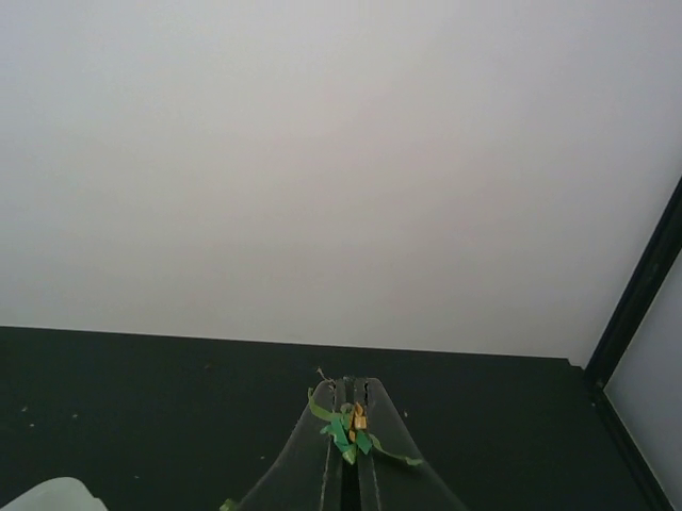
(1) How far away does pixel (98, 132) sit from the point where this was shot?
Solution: 58.9 centimeters
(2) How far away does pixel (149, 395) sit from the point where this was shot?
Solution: 68.3 centimeters
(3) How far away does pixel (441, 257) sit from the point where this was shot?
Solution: 66.9 centimeters
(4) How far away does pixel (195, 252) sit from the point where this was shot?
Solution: 69.3 centimeters
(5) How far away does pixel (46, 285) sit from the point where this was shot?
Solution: 75.4 centimeters
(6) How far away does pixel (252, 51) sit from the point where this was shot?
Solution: 52.0 centimeters
